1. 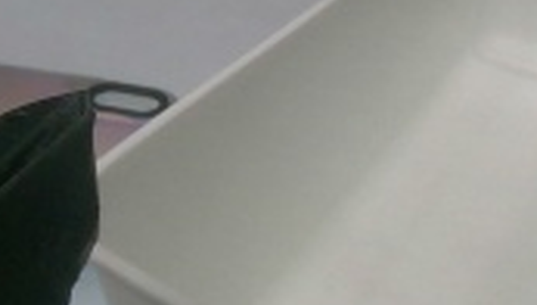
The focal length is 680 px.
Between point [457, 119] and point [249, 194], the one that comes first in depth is point [249, 194].
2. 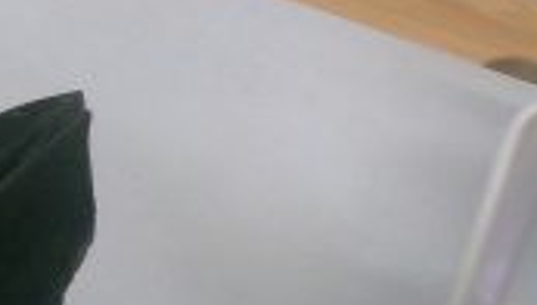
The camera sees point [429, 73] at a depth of 33.8 cm.
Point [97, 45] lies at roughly 35.8 cm from the camera.
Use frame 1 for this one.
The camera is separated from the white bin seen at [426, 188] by 27.5 cm.
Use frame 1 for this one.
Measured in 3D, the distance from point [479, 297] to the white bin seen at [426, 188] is 5.5 cm.
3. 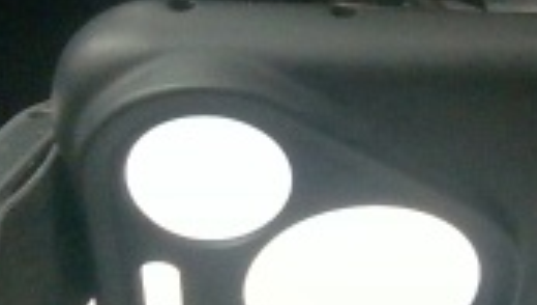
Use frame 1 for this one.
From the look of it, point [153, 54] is 36.6 cm from the camera.
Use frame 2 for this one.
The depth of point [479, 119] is 31.8 cm.
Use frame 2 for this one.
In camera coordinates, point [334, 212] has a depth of 29.0 cm.
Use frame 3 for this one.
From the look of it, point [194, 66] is 7.1 cm from the camera.
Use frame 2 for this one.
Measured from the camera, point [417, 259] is 27.5 cm away.
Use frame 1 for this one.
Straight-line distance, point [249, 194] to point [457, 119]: 14.0 cm.
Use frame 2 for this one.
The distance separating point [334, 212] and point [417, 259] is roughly 4.0 cm.
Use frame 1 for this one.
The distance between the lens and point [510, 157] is 28.5 cm.
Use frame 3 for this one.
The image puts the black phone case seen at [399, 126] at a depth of 7.4 cm.
